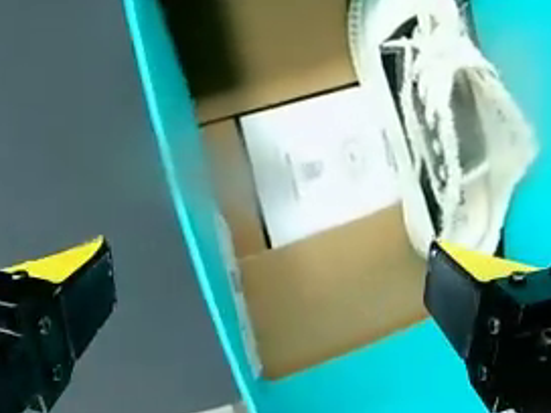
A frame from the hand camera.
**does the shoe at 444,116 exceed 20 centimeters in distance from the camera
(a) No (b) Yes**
b

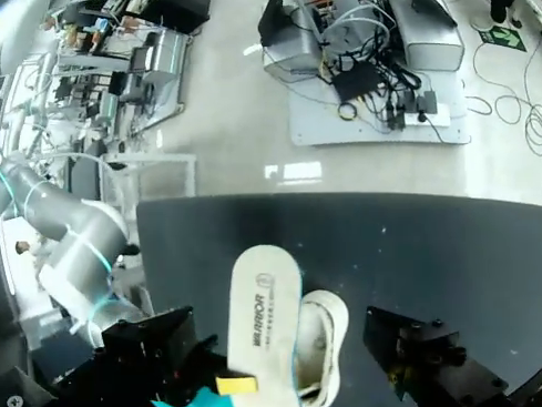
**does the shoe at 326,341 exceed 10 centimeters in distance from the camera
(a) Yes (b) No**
a

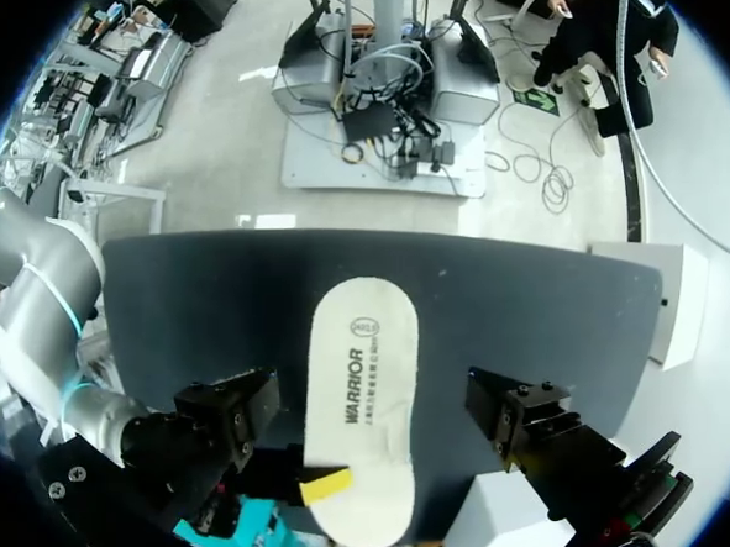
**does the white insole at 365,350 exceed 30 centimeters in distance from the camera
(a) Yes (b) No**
b

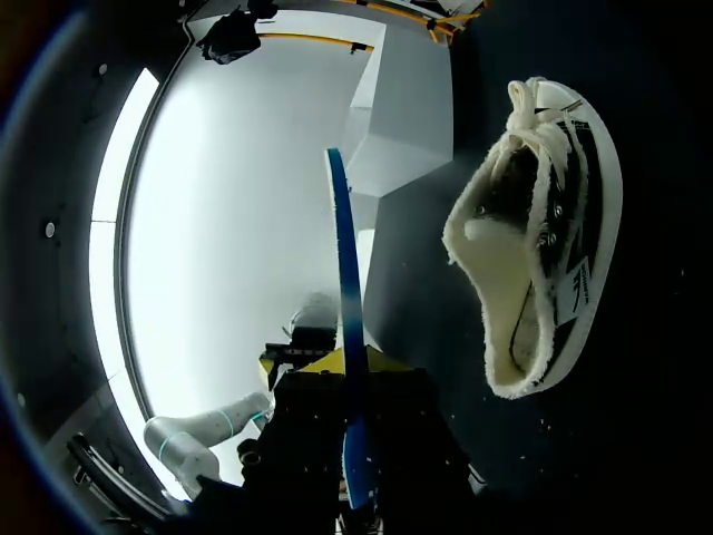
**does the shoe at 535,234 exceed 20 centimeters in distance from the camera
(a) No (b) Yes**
a

